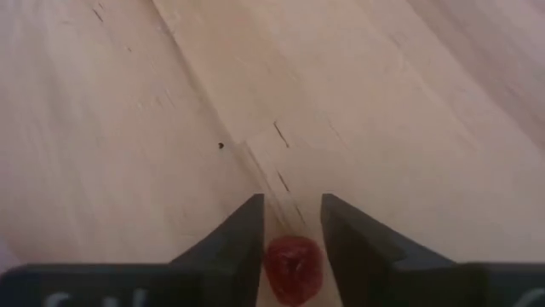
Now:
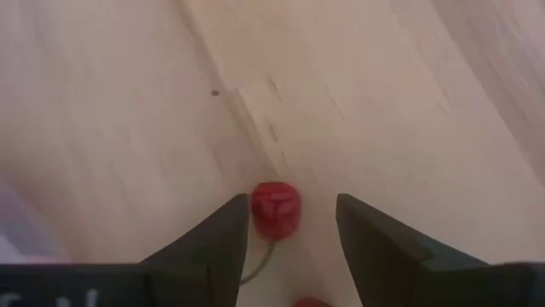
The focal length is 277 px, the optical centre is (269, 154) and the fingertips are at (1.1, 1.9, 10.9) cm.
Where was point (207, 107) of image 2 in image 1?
[214, 160]
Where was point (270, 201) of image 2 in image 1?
[286, 259]
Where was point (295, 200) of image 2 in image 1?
[313, 258]
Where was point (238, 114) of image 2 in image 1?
[247, 166]
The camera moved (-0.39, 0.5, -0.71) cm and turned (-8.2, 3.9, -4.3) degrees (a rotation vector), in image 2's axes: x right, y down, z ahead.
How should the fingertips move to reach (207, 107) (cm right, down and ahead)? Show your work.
Match in image 1: (214, 160)
Lens distortion: small
Without the rotation = (214, 160) rotated by (8.2, -3.9, 4.3) degrees = (195, 115)
Disparity in x = 195 - 207 = -12 px
Pixels from centre = 195 - 269 = -74 px
Depth = (focal length * move right - pixels from centre * move ahead) / disparity = (277 * (-0.39) - (-74) * (-0.71)) / (-12) = (-108.03 - 52.54) / (-12) = -160.57 / (-12) = 13.4 cm
Right of the camera = (x - centre x) * depth / focal length = (207 - 269) * 13.4 / 277 = -3.0 cm
Down from the camera = (y - centre y) * depth / focal length = (107 - 154) * 13.4 / 277 = -2.3 cm
From the fingertips = (right, down, depth) - fingertips = (-3.0, -2.3, 13.4) - (1.1, 1.9, 10.9) = (-4.1, -4.2, 2.5) cm
Is that point where the fingertips would close? no
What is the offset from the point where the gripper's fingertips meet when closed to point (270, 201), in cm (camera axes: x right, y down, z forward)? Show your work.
Match in image 1: (286, 259)
Lens distortion: small
Without the rotation = (286, 259) rotated by (8.2, -3.9, 4.3) degrees = (261, 216)
Disparity in y = 216 - 201 = 15 px
Pixels from centre = 216 - 154 = 62 px
Depth = (focal length * move down - pixels from centre * move ahead) / disparity = (277 * 0.5 - 62 * (-0.71)) / 15 = (138.5 - (-44.02)) / 15 = 182.52 / 15 = 12.2 cm
Right of the camera = (x - centre x) * depth / focal length = (270 - 269) * 12.2 / 277 = 0.0 cm
Down from the camera = (y - centre y) * depth / focal length = (201 - 154) * 12.2 / 277 = 2.1 cm
From the fingertips = (right, down, depth) - fingertips = (0.0, 2.1, 12.2) - (1.1, 1.9, 10.9) = (-1.1, 0.2, 1.3) cm
Is that point where the fingertips would close? maybe
